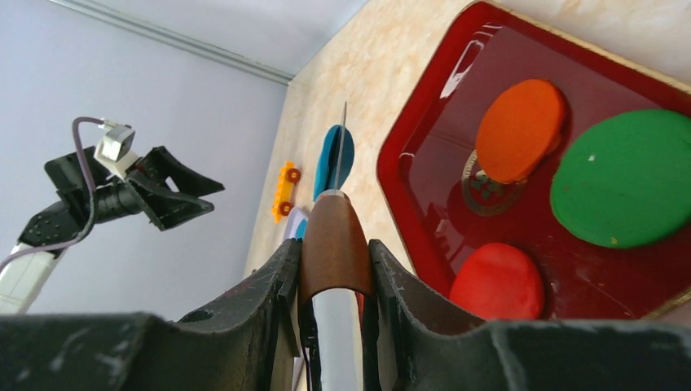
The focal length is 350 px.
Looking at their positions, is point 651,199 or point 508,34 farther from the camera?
point 508,34

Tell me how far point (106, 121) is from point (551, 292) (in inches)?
22.88

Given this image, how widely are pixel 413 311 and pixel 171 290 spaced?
104.4 cm

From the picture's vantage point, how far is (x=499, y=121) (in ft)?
0.746

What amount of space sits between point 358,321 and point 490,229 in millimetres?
149

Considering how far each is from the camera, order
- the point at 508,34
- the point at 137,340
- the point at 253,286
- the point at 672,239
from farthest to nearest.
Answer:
the point at 508,34
the point at 672,239
the point at 253,286
the point at 137,340

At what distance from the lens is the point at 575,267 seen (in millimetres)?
168

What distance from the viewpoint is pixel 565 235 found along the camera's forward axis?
0.578ft

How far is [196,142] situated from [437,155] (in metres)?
0.838

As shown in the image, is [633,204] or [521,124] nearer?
[633,204]

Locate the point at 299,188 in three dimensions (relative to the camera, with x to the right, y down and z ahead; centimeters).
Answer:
(-8.6, -1.7, 65.9)

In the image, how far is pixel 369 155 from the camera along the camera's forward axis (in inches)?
16.34

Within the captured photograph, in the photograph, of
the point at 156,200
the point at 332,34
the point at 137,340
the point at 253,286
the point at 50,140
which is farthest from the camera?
the point at 50,140

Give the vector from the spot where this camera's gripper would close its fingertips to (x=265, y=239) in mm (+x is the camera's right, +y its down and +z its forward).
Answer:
(-185, 78, 679)

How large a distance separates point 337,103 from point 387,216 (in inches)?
11.15

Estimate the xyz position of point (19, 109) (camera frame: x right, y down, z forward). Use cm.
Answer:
(-76.0, -20.6, 81.3)

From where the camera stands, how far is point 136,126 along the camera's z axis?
35.67 inches

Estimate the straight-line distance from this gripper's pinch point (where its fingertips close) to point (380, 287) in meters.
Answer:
0.058

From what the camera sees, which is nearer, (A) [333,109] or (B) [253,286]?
(B) [253,286]

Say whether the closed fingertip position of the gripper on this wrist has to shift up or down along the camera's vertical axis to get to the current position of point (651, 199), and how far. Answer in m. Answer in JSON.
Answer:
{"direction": "up", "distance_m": 0.020}

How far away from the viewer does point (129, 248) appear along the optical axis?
919 mm

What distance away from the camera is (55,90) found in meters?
0.836

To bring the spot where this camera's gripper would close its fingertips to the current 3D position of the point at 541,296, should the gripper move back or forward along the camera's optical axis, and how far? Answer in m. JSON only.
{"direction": "forward", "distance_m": 0.027}

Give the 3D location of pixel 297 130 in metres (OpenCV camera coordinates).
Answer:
(-0.109, -0.150, 0.788)

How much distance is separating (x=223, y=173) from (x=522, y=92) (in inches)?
35.64

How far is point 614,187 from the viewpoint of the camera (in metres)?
0.154

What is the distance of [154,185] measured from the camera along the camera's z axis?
0.520 meters
